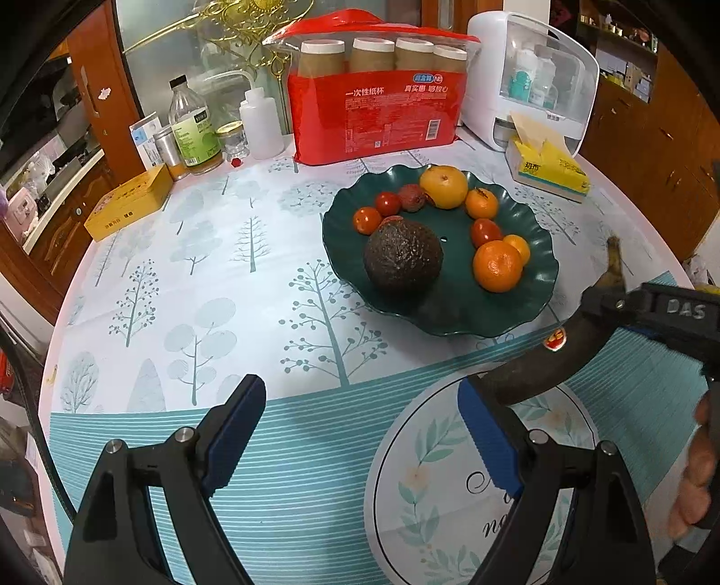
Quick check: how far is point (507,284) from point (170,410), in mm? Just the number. 305
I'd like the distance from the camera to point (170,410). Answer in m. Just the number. 0.182
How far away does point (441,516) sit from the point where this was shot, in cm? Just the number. 13.9
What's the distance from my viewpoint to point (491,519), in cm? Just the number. 13.1
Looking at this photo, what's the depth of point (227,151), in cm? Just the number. 40.5
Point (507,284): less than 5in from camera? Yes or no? No.
